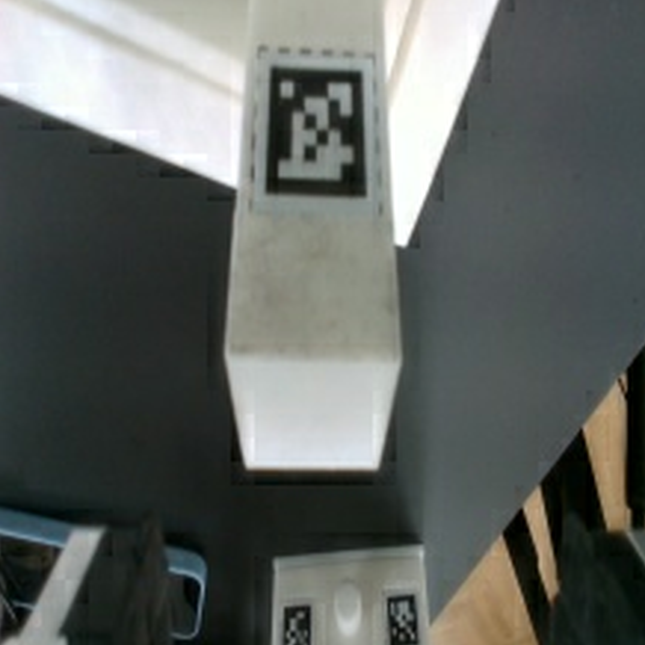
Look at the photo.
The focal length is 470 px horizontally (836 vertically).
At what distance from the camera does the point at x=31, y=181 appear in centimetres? about 19.4 cm
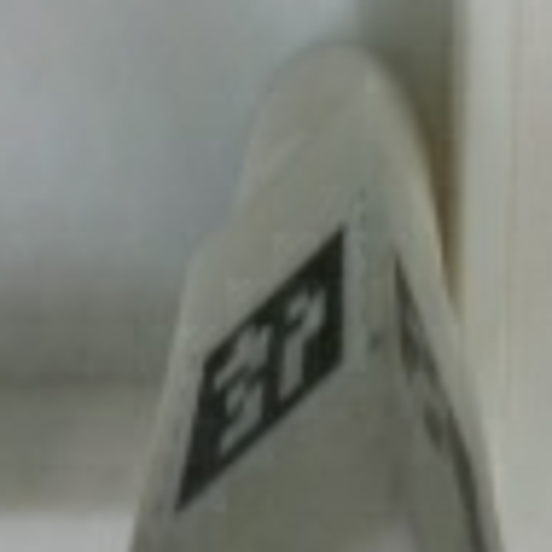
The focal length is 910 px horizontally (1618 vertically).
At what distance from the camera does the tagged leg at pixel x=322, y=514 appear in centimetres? about 7.7 cm
